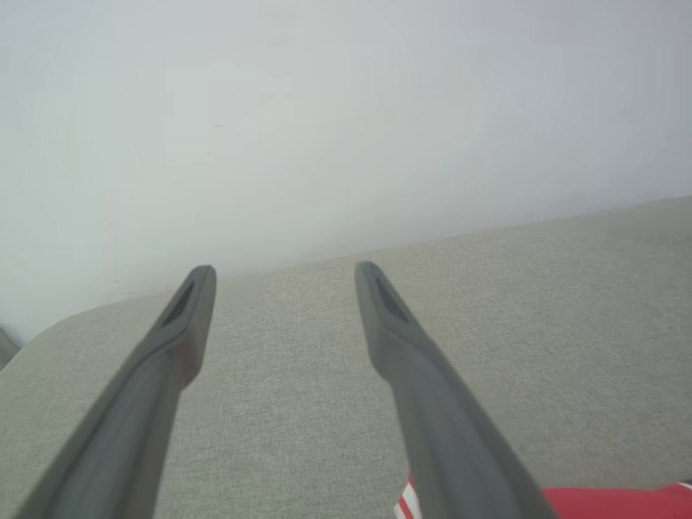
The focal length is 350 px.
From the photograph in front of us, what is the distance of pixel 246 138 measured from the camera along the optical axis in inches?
20.20

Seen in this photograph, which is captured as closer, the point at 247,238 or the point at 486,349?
the point at 486,349

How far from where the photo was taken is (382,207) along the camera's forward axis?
608 millimetres

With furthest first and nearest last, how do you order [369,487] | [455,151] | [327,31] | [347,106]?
[455,151], [347,106], [327,31], [369,487]

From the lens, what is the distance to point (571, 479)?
0.694ft

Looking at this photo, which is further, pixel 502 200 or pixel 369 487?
pixel 502 200

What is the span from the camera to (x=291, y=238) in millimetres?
614

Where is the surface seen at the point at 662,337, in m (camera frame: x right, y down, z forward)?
(0.240, 0.059, 0.286)

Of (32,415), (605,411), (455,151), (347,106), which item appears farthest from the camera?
(455,151)

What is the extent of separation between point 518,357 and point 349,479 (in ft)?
0.511

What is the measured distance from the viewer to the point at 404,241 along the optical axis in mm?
649

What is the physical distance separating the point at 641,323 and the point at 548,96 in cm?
39.8

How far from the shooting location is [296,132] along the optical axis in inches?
20.48

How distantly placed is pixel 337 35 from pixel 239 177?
24.7 cm

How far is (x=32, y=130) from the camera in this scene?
1.489 ft

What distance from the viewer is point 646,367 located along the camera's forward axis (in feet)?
0.870

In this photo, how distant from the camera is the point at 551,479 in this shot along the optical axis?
0.696 feet

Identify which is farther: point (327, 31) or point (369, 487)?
point (327, 31)

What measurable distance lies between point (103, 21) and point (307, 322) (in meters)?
0.470

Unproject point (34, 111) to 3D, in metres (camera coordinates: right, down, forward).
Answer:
(-0.450, -0.215, 0.442)

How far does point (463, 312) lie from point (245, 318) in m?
0.214

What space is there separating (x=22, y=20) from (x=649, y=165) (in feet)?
3.262

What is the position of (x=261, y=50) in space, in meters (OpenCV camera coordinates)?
(-0.114, -0.286, 0.456)
